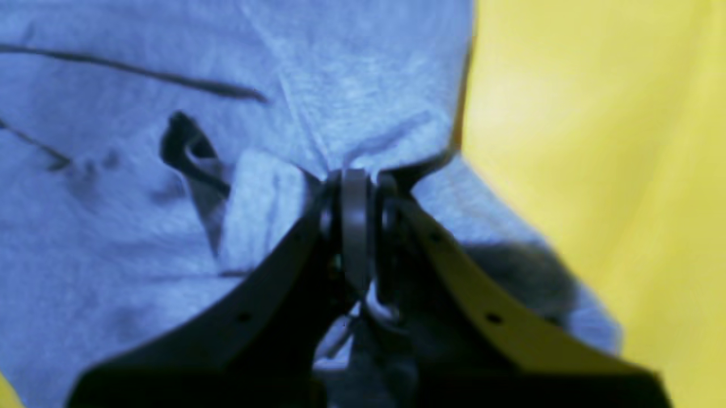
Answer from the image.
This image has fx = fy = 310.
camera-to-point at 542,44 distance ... 135 mm.
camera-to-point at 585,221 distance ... 129 mm.
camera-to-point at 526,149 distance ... 135 mm.
